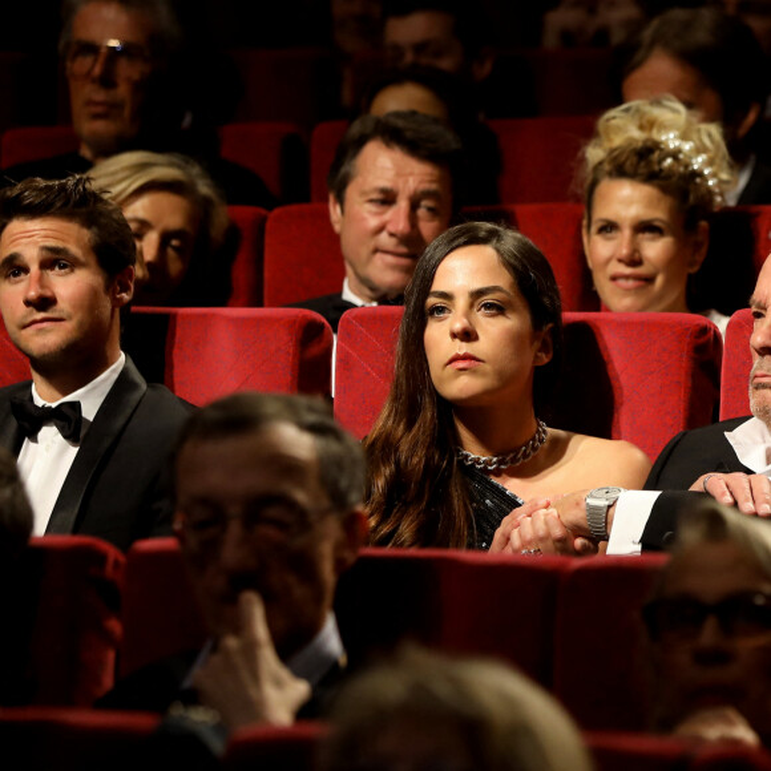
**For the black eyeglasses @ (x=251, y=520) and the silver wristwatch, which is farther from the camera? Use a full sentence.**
In terms of distance to the camera, between the black eyeglasses @ (x=251, y=520) and the silver wristwatch the larger belongs to the silver wristwatch.

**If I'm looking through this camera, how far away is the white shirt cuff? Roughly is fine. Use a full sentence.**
The image puts the white shirt cuff at a depth of 2.6 m.

